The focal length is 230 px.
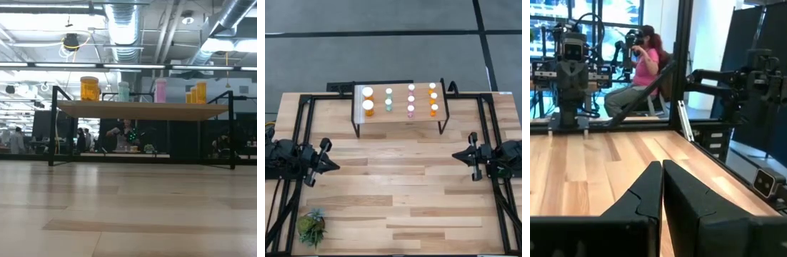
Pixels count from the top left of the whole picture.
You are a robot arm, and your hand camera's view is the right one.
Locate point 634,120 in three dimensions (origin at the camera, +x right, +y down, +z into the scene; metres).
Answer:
(-0.087, -0.027, 0.824)

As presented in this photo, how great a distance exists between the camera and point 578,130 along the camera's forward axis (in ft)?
2.307

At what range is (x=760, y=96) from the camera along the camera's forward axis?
81.7 centimetres

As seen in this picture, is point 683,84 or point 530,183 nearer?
point 530,183

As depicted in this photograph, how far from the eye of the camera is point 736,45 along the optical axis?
3.131 meters

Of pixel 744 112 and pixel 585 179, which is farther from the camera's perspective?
pixel 744 112

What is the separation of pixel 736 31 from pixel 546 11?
2870 millimetres

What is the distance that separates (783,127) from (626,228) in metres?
3.008

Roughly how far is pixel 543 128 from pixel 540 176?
0.274m

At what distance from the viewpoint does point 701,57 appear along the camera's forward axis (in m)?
3.693

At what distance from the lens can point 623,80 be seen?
7.722 ft

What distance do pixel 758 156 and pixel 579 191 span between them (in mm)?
2831

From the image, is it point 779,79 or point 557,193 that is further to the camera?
point 779,79

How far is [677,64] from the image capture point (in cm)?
76.2

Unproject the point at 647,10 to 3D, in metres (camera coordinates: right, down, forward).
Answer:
(-0.182, -1.985, 3.908)

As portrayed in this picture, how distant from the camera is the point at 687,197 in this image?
69mm

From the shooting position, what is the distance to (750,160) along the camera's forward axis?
9.014ft

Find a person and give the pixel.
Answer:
(647,61)
